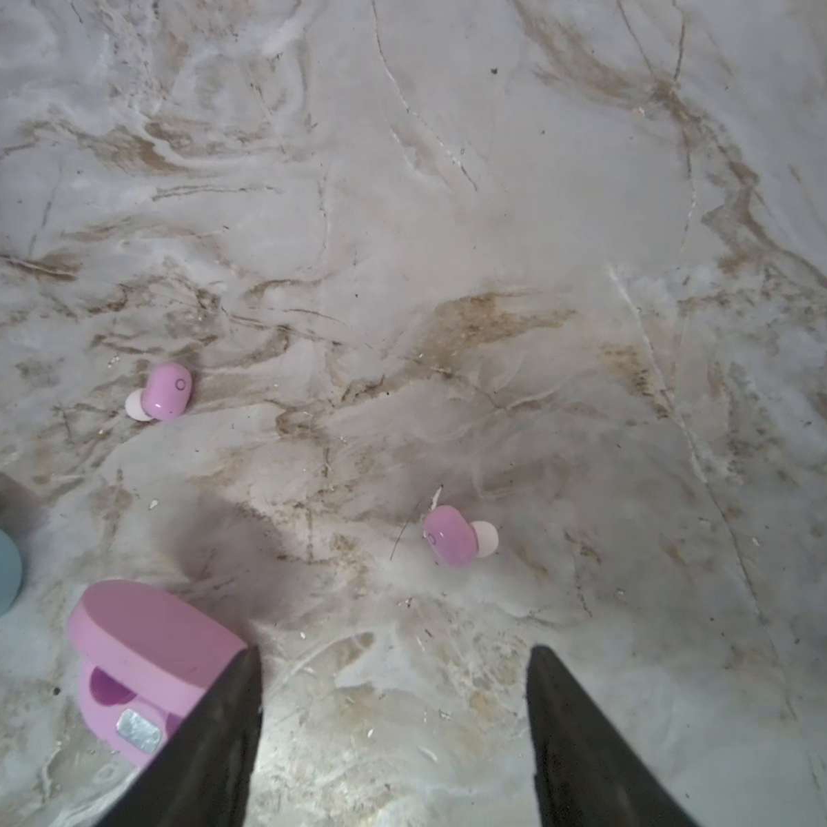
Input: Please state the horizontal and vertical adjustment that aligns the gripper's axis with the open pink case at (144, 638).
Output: 71 millimetres left, 29 millimetres down
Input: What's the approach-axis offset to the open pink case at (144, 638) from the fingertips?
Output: Approx. 32 millimetres
